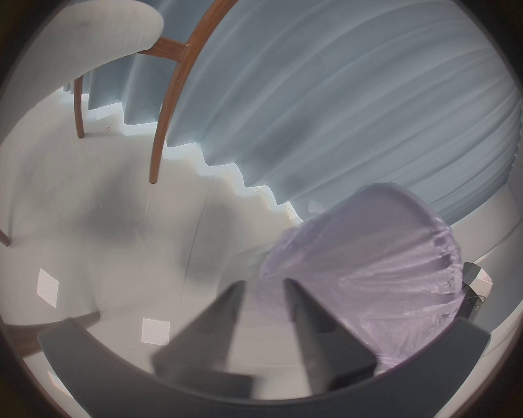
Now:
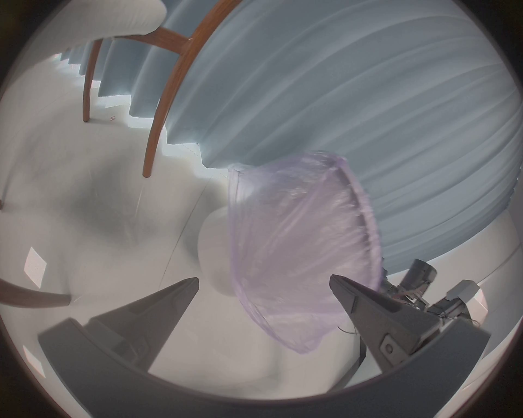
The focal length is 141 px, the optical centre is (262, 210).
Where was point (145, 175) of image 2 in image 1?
[151, 182]
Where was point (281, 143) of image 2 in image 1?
[281, 135]
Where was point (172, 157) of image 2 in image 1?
[173, 159]
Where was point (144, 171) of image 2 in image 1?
[151, 178]
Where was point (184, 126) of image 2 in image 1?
[182, 128]
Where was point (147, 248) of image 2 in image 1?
[166, 253]
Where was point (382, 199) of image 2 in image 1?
[383, 180]
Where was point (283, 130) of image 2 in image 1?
[282, 122]
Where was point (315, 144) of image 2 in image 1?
[315, 133]
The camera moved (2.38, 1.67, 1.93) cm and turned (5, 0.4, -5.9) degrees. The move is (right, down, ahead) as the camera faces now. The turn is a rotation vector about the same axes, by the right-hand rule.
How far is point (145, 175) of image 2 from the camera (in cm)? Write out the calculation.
In image 1: (151, 182)
Lens distortion: too large to triangulate
Depth by eye ≈ 35.5 cm
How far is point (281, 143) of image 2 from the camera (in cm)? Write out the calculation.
In image 1: (281, 135)
Lens distortion: too large to triangulate
Depth by eye ≈ 46.7 cm
